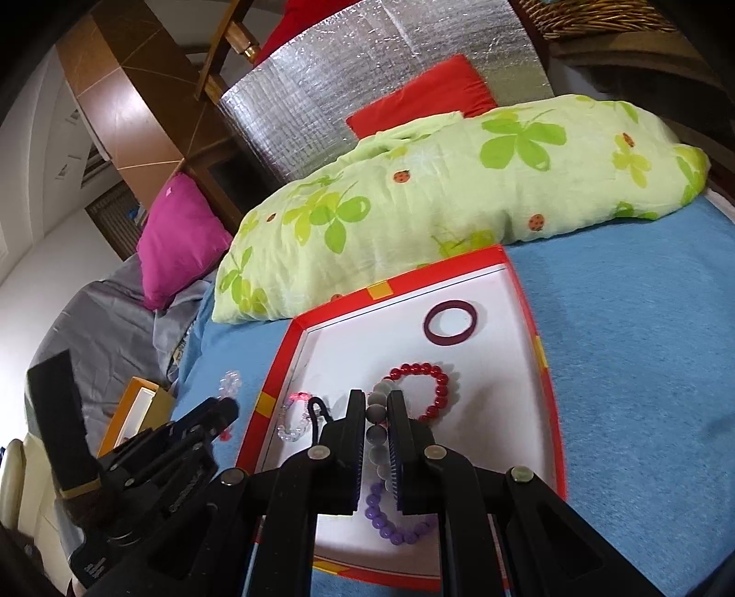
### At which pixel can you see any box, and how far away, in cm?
(460, 263), 26.3 centimeters

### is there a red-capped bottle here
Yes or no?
no

